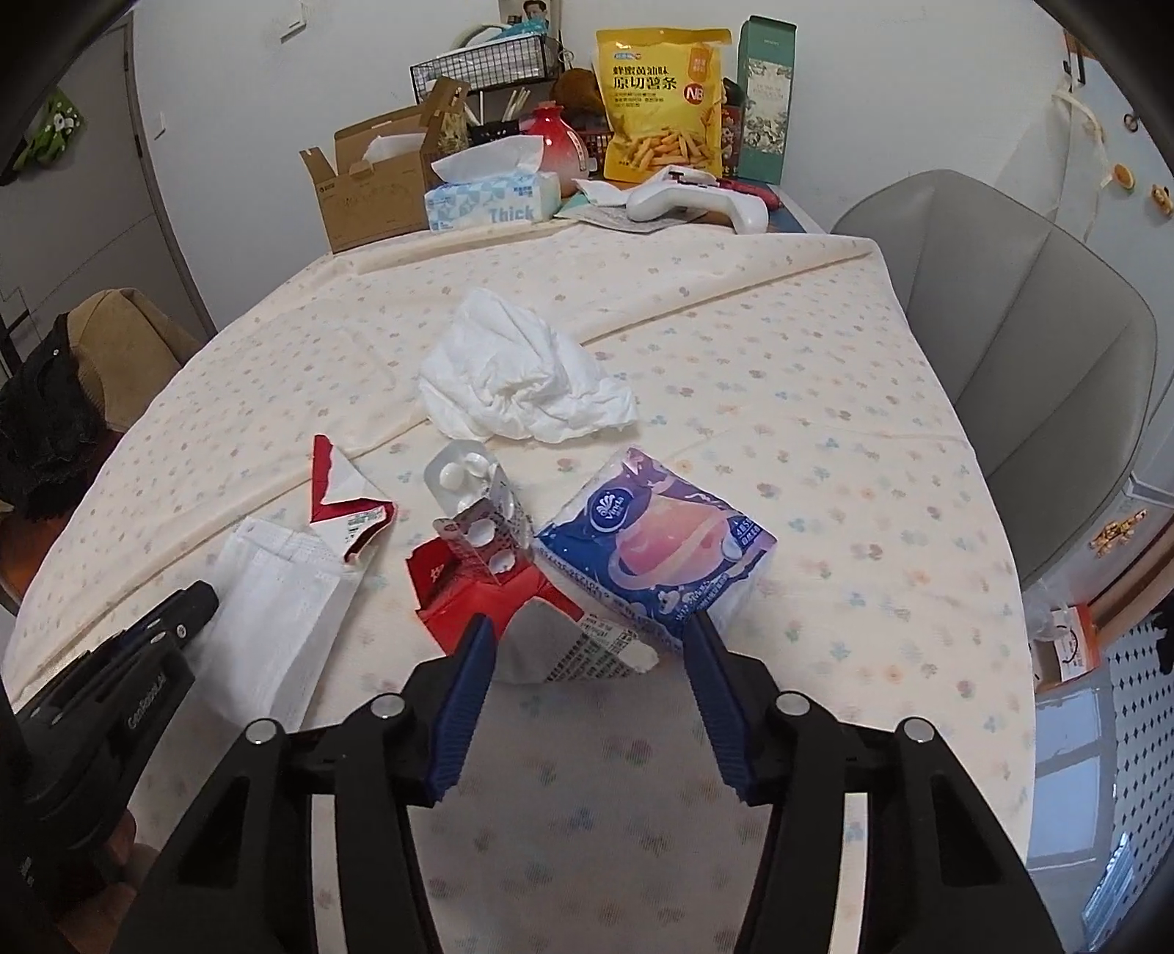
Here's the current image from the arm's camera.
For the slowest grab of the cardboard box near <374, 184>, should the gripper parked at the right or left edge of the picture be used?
Right.

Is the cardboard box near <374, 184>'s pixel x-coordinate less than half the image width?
Yes.

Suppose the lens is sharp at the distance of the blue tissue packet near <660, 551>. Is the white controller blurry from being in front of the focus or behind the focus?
Behind the focus.

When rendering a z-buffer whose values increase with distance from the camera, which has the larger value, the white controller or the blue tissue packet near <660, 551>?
The white controller.

